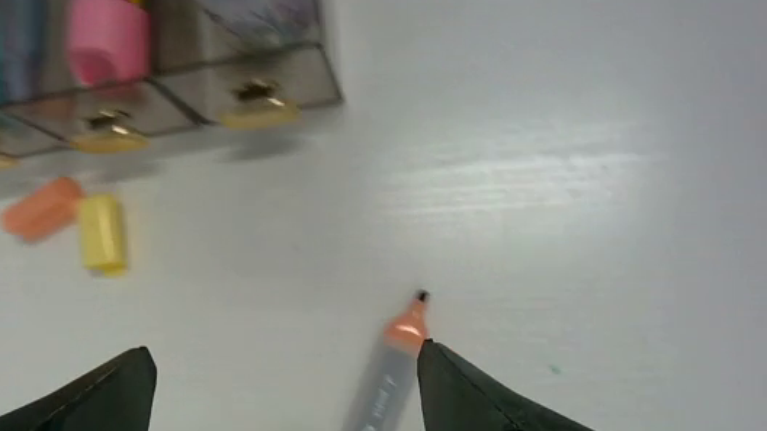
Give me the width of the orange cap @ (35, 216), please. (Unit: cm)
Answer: Roughly 2.4 cm.
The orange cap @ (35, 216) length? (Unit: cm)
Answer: I make the orange cap @ (35, 216) about 4.8 cm.
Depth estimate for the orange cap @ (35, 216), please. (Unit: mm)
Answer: The depth is 324 mm.
